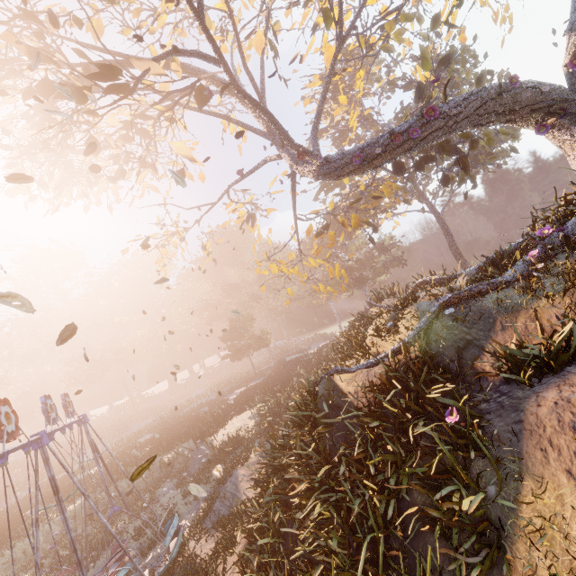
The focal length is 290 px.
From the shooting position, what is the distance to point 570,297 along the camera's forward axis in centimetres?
614

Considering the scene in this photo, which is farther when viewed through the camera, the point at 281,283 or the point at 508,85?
the point at 281,283

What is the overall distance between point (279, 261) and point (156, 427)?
2951 cm

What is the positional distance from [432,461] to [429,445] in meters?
0.59

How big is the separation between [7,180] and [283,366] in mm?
36988

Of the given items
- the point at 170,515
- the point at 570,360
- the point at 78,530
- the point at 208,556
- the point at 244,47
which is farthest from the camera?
the point at 244,47

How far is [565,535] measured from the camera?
3887 millimetres

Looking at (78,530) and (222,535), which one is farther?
(78,530)

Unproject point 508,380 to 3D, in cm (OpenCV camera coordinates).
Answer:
(461, 193, 601)

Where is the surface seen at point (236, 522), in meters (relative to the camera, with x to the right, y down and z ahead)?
(-1.88, 8.50, 10.45)

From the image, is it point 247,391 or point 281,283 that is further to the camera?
point 281,283

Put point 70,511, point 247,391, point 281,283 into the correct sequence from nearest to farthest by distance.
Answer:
point 70,511 → point 247,391 → point 281,283

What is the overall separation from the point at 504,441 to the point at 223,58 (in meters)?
11.5

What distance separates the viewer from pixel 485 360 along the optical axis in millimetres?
6793

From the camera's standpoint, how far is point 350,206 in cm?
1842

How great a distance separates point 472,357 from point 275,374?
28.3 m

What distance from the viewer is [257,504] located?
31.8 ft

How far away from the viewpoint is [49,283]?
61.0m

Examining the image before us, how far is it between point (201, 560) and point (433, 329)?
1105 cm

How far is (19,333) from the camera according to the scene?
2121 inches

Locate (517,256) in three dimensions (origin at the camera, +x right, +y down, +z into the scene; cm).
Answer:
(672, -91, 842)

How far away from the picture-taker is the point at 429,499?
5.53 metres

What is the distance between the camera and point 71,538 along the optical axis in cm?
824
